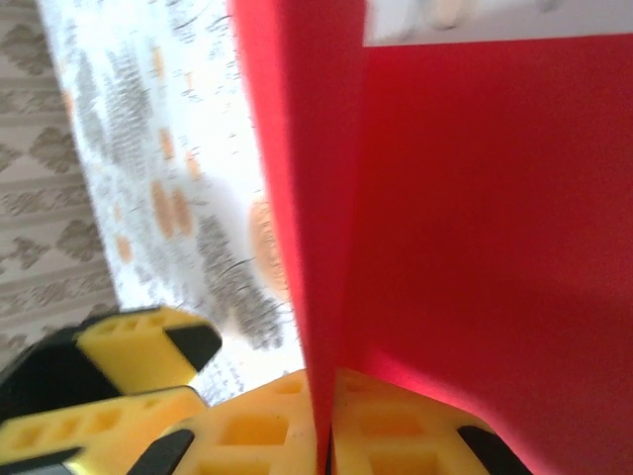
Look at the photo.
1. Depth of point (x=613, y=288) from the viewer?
2.4 inches or so.
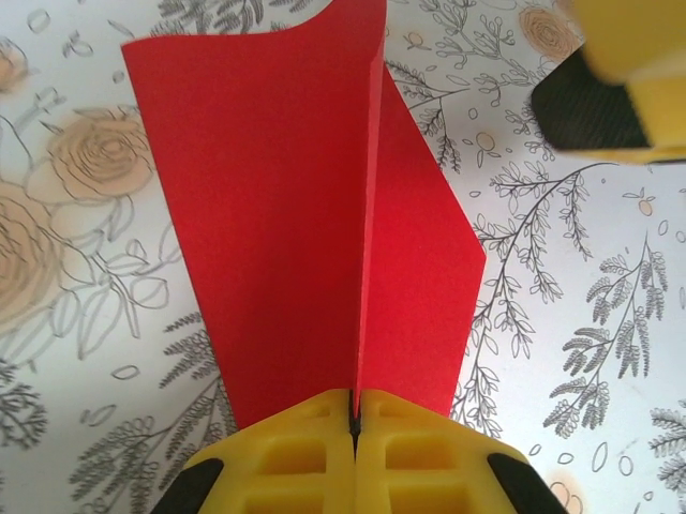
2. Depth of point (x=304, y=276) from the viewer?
4.9 inches or so.
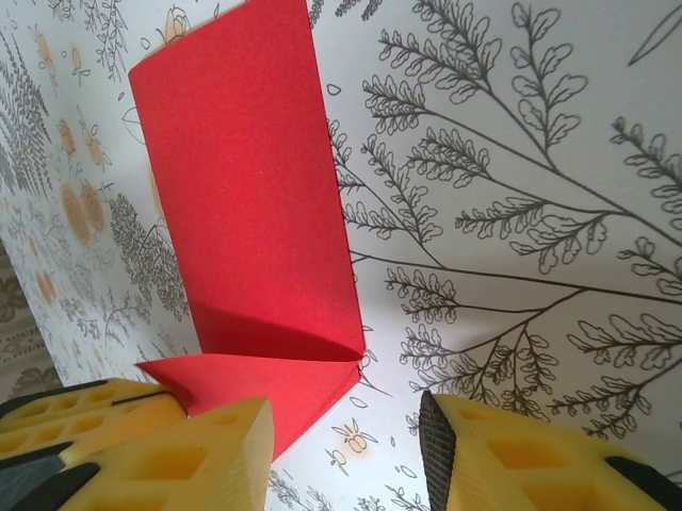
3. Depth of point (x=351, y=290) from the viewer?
4.4 inches or so.
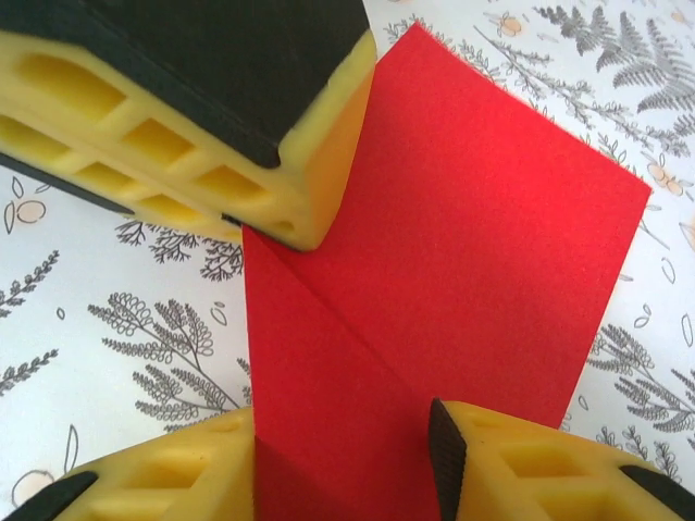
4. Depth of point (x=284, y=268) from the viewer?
4.2 inches or so.
